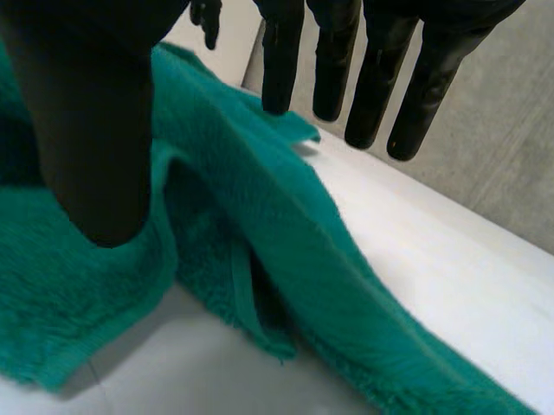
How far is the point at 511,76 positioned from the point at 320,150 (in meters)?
0.28

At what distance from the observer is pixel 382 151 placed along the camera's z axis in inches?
23.91

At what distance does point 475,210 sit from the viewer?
0.51 m

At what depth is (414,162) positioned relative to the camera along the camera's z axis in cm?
57.0

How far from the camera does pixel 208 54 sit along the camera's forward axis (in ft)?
2.35

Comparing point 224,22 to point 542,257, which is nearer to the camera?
point 542,257

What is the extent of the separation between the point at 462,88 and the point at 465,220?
0.21 m

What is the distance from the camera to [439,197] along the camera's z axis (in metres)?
0.52

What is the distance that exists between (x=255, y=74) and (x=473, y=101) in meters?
0.48

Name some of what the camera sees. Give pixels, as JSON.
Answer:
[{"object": "towel", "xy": [278, 226]}]

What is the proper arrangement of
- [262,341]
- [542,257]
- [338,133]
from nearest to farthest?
1. [262,341]
2. [542,257]
3. [338,133]

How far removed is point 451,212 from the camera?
459mm

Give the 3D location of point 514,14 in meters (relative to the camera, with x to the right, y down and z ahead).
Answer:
(0.331, -0.262, 0.465)

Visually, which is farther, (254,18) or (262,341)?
(254,18)

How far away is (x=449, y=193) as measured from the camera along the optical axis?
1.757ft

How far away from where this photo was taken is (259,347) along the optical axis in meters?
0.14

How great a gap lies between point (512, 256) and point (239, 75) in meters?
0.66

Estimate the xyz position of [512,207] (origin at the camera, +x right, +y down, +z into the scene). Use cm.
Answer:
(34.0, 0.5, 48.1)
